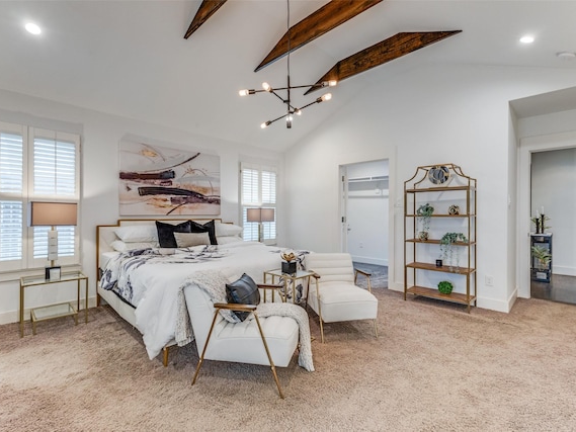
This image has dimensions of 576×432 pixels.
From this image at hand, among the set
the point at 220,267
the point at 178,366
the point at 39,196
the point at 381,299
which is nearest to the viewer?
the point at 178,366

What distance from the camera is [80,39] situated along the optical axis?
10.4ft

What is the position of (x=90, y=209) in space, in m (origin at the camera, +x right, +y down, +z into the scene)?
(-2.66, -0.08, 4.10)

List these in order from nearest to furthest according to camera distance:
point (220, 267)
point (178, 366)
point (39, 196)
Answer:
1. point (178, 366)
2. point (220, 267)
3. point (39, 196)

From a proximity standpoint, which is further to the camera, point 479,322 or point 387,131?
point 387,131

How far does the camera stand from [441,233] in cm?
443

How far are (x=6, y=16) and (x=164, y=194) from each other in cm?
259

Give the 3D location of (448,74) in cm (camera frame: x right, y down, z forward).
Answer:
(233, -205, 432)

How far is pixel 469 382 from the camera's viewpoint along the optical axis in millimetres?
2281

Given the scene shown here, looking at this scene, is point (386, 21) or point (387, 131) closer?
point (386, 21)

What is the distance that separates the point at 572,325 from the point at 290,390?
346 centimetres

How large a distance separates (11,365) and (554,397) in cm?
426

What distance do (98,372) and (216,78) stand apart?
12.1 feet

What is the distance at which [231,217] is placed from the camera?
18.8 ft

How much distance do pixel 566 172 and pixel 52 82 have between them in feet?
27.7

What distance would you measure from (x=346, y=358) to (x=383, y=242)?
4978 mm

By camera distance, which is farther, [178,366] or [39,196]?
[39,196]

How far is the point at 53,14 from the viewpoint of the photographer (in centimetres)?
285

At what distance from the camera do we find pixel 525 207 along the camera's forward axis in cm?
450

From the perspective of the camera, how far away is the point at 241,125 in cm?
540

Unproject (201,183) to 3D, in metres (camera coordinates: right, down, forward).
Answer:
(-1.50, -0.57, 5.29)

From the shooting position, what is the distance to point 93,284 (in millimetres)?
4140

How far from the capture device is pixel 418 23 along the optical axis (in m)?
3.41
